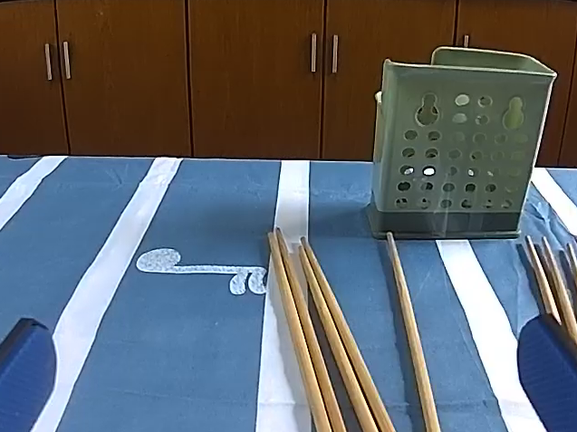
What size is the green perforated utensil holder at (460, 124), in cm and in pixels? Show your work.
Physical span ~ 15.2 cm
Opposite edges: (454, 236), (469, 49)
Span in pixels = sqrt((469 - 454)**2 + (236 - 49)**2) = 188 px
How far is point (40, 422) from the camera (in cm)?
24.7
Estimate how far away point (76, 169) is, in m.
0.538
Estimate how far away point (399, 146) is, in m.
0.403
